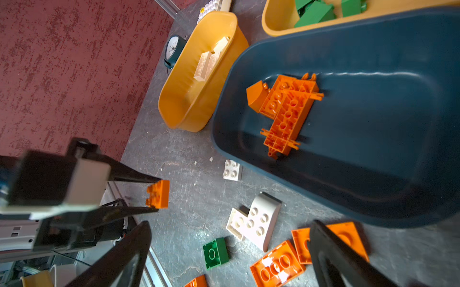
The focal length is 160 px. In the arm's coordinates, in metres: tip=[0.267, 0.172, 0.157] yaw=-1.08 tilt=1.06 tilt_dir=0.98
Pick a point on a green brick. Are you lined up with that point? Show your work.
Green brick: at (214, 249)
Where the gripper would land if it went straight down: (303, 225)
Offset right in the picture ≈ -0.131 m
Offset up in the picture ≈ -0.034 m
Picture right, in the arm's axes = (cos(yaw), sin(yaw)) = (cos(-1.08), sin(-1.08)) = (0.471, -0.882)
Picture up, in the arm's axes = (-sin(yaw), cos(yaw)) = (0.882, 0.471)
Move = offset right × picture right + offset up × picture up = -0.131 × (0.471, -0.882) + (-0.034) × (0.882, 0.471) = (-0.092, 0.100) m
Target = tip + move = (0.267, 0.172) + (-0.092, 0.100) = (0.175, 0.272) m
Distance to move = √((-0.092)² + 0.100²) = 0.136 m
Lined up (within 0.02 m)? 0.136 ≥ 0.02, so no
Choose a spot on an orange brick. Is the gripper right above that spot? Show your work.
Orange brick: at (345, 230)
Where the gripper would land if it went straight down: (303, 225)
Offset right in the picture ≈ 0.044 m
Offset up in the picture ≈ -0.003 m
Picture right, in the arm's axes = (cos(yaw), sin(yaw)) = (cos(-1.08), sin(-1.08)) = (0.471, -0.882)
Picture up, in the arm's axes = (-sin(yaw), cos(yaw)) = (0.882, 0.471)
Move = offset right × picture right + offset up × picture up = 0.044 × (0.471, -0.882) + (-0.003) × (0.882, 0.471) = (0.018, -0.040) m
Target = tip + move = (0.267, 0.172) + (0.018, -0.040) = (0.285, 0.132) m
Distance to move = √(0.018² + (-0.040)²) = 0.044 m
Lined up (within 0.02 m)? 0.044 ≥ 0.02, so no
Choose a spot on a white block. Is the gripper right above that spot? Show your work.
White block: at (235, 226)
Where the gripper would land if it went straight down: (303, 225)
Offset right in the picture ≈ -0.096 m
Offset up in the picture ≈ -0.004 m
Picture right, in the arm's axes = (cos(yaw), sin(yaw)) = (cos(-1.08), sin(-1.08)) = (0.471, -0.882)
Picture up, in the arm's axes = (-sin(yaw), cos(yaw)) = (0.882, 0.471)
Move = offset right × picture right + offset up × picture up = -0.096 × (0.471, -0.882) + (-0.004) × (0.882, 0.471) = (-0.049, 0.083) m
Target = tip + move = (0.267, 0.172) + (-0.049, 0.083) = (0.218, 0.255) m
Distance to move = √((-0.049)² + 0.083²) = 0.096 m
Lined up (within 0.02 m)? 0.096 ≥ 0.02, so no
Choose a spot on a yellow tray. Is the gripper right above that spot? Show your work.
Yellow tray: at (280, 16)
Where the gripper would land if it went straight down: (303, 225)
Offset right in the picture ≈ 0.028 m (measured in the arm's xy plane; from this camera angle, the point appears left of the landing spot)
Offset up in the picture ≈ 0.290 m
Picture right, in the arm's axes = (cos(yaw), sin(yaw)) = (cos(-1.08), sin(-1.08)) = (0.471, -0.882)
Picture up, in the arm's axes = (-sin(yaw), cos(yaw)) = (0.882, 0.471)
Move = offset right × picture right + offset up × picture up = 0.028 × (0.471, -0.882) + 0.290 × (0.882, 0.471) = (0.269, 0.112) m
Target = tip + move = (0.267, 0.172) + (0.269, 0.112) = (0.536, 0.284) m
Distance to move = √(0.269² + 0.112²) = 0.291 m
Lined up (within 0.02 m)? 0.291 ≥ 0.02, so no
